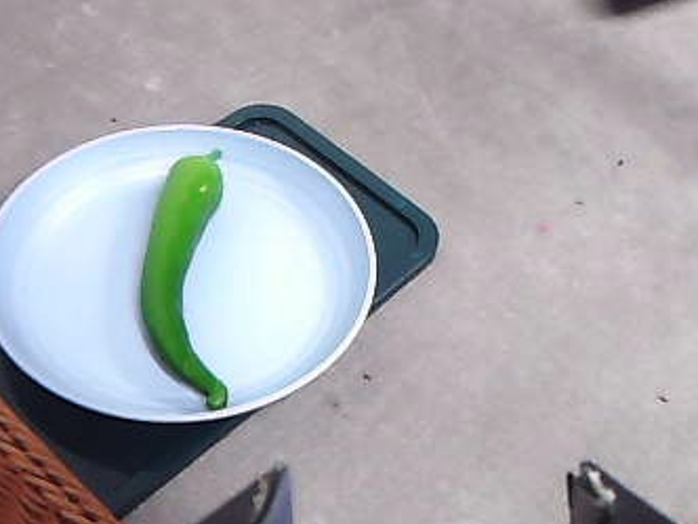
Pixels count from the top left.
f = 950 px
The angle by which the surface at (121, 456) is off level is 1 degree.
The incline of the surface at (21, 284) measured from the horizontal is 45 degrees.
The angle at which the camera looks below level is 51 degrees.
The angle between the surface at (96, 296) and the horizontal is 1 degree.
